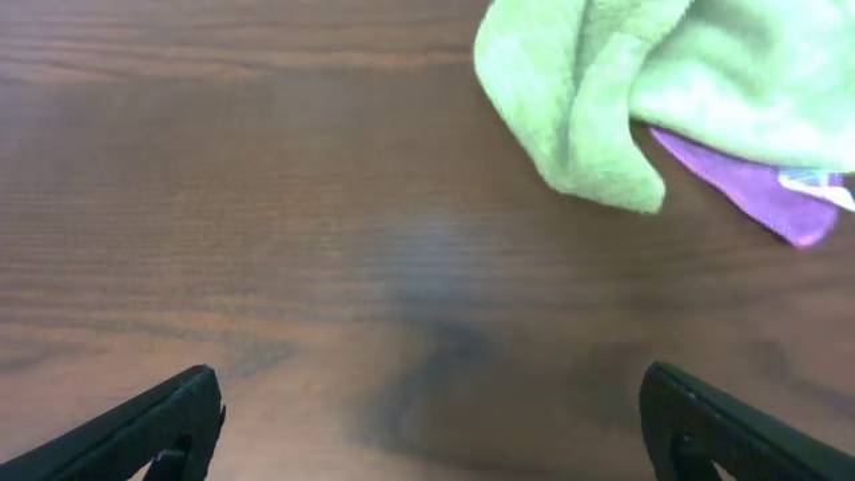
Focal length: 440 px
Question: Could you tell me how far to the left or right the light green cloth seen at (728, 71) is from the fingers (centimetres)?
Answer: About 15.6 cm to the right.

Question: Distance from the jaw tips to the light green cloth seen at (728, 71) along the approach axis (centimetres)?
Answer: Roughly 16.7 cm ahead of the tips.

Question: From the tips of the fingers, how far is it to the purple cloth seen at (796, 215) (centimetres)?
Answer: The purple cloth seen at (796, 215) is 22.2 cm away.

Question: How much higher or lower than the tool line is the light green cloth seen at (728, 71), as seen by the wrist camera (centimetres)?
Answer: The light green cloth seen at (728, 71) is 5.8 cm up.

